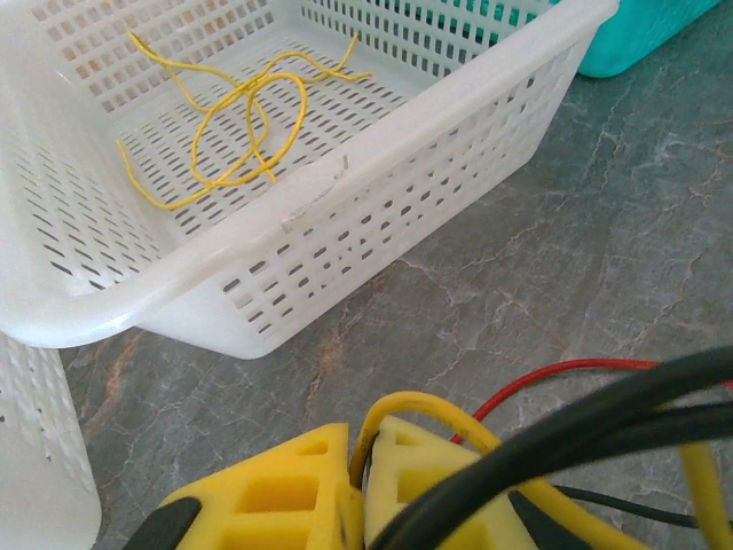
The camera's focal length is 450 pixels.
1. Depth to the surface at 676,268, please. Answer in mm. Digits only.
196
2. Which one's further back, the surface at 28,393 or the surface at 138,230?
surface at 138,230
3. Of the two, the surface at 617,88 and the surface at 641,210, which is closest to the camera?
surface at 641,210
